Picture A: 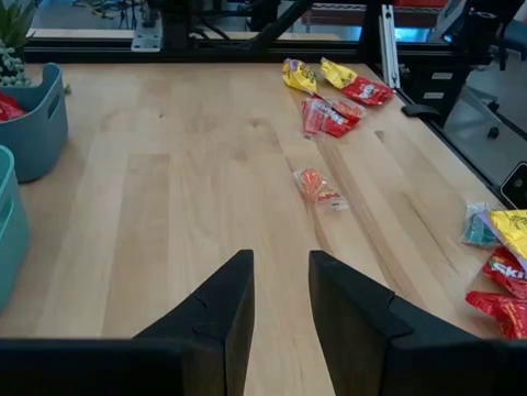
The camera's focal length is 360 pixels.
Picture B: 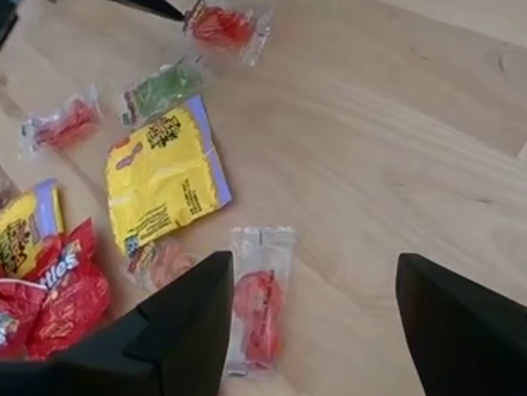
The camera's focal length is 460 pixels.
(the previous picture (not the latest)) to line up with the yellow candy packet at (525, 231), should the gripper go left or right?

right

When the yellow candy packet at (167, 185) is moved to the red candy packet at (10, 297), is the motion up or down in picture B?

down

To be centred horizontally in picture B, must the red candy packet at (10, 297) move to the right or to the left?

right

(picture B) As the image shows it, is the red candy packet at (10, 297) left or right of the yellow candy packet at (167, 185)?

left

